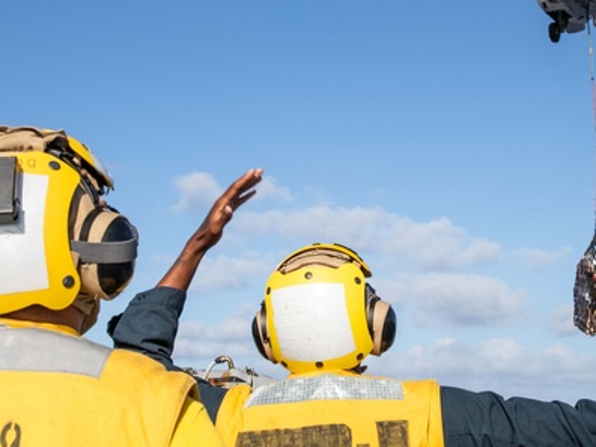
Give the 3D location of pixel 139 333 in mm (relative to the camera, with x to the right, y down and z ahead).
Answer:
(-655, 453, 4416)

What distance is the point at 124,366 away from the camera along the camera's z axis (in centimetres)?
232

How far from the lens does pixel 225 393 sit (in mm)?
4278

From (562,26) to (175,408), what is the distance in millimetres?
19361

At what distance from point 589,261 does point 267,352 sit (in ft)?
33.0

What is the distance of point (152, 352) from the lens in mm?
4424

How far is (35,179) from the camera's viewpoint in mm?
2589

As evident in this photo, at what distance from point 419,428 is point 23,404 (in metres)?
1.92

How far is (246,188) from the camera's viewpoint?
173 inches

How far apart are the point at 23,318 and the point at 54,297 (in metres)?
0.10

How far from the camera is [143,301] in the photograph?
14.9 ft

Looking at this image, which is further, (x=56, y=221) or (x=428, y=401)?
(x=428, y=401)

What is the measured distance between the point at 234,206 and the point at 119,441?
7.47 ft

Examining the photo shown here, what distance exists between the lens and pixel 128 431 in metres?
2.22

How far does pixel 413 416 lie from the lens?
385 cm

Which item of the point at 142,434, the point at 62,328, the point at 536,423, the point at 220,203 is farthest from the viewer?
the point at 220,203

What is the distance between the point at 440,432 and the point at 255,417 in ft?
2.29

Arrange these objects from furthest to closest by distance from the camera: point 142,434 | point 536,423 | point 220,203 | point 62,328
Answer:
point 220,203, point 536,423, point 62,328, point 142,434

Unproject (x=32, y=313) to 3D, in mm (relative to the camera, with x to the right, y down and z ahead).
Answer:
(-641, 217, 2590)

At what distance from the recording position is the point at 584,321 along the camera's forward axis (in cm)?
1368

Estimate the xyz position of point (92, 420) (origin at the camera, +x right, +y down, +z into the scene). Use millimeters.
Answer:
(-426, 409, 2231)

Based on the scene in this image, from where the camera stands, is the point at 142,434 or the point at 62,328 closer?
the point at 142,434

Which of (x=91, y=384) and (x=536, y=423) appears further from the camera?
(x=536, y=423)
